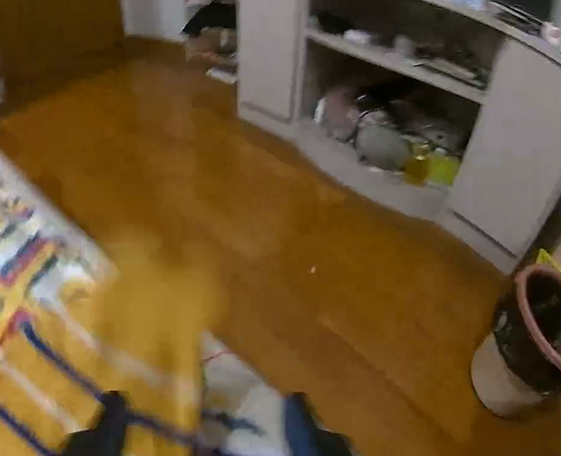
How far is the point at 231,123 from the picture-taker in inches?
59.28

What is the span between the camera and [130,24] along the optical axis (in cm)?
243.4

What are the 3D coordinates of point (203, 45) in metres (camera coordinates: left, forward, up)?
(0.356, 1.810, 1.001)

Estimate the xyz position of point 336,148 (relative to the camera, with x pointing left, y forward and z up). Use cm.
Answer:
(-19.4, 124.4, 27.3)

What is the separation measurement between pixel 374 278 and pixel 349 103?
2.103 feet

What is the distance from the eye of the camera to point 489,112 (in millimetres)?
855

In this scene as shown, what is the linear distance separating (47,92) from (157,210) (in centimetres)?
151.9

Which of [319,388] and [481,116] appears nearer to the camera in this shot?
[319,388]

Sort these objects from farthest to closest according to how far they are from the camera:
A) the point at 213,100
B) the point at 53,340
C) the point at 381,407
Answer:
the point at 213,100
the point at 381,407
the point at 53,340

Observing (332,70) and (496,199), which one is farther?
(332,70)

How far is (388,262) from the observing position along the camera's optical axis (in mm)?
989

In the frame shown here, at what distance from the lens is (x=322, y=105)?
1.316 meters

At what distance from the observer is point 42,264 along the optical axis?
246 millimetres

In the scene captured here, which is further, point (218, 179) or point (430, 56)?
point (218, 179)

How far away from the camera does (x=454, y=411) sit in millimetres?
677

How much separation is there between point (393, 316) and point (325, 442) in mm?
828

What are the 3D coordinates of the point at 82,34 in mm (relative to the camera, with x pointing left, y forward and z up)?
(1313, 2187, 1499)

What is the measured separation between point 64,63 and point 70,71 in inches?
5.14

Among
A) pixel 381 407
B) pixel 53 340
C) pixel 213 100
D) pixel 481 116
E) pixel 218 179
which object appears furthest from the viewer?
pixel 213 100

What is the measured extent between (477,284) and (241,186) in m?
0.776

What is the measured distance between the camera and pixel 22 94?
6.087 ft

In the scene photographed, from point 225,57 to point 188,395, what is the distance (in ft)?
6.166

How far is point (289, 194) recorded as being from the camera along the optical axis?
1.167m
